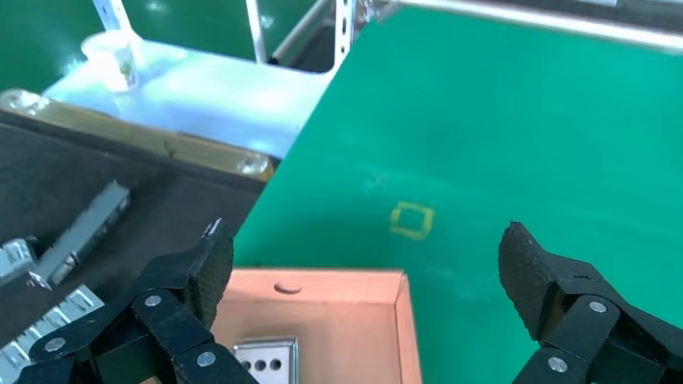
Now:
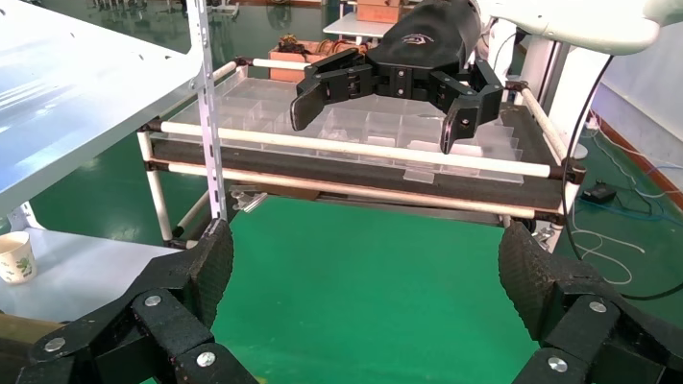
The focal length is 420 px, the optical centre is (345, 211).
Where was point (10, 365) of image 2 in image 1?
[130, 170]
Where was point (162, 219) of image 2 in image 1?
[258, 47]
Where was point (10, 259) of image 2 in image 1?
[112, 62]
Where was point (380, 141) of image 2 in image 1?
out of view
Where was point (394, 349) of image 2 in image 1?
[594, 194]
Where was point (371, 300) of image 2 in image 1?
[556, 132]
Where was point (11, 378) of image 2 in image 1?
[132, 183]
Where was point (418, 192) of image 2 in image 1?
[593, 16]
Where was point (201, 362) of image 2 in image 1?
on the gripper
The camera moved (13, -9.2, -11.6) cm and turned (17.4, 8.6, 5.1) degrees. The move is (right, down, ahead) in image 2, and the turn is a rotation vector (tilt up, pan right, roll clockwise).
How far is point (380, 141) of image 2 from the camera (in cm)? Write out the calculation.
Match in image 1: out of view, so can't triangulate
Depth by eye ≈ 109.7 cm
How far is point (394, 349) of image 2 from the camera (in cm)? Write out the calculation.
Match in image 1: (594, 194)
Lens distortion: small
With the camera's turn undone = (594, 194) rotated by (-17.4, -8.6, -5.1) degrees = (523, 302)
Disparity in x = 523 - 394 = 129 px
Pixels from centre = 523 - 345 = 178 px
Depth = (focal length · move right - pixels from centre · move ahead) / disparity = (420 · 13 - 178 · (-11.6)) / 129 = (5460 - (-2064.8)) / 129 = 7524.8 / 129 = 58.3 cm
